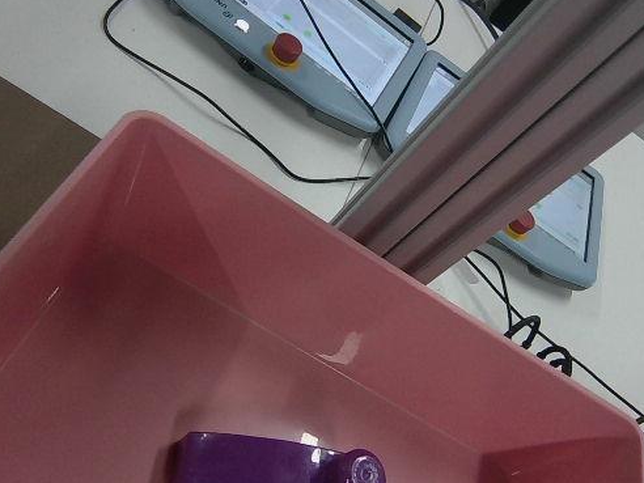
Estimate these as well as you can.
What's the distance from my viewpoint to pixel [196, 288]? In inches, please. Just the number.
14.2

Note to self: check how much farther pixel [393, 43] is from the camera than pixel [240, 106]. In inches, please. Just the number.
5.0

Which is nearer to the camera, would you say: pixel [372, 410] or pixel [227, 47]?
pixel [372, 410]

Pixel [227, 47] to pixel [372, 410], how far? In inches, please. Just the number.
16.9

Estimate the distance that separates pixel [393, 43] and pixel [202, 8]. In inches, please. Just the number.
9.6

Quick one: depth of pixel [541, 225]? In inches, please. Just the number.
27.5

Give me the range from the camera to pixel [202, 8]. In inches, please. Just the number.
24.0

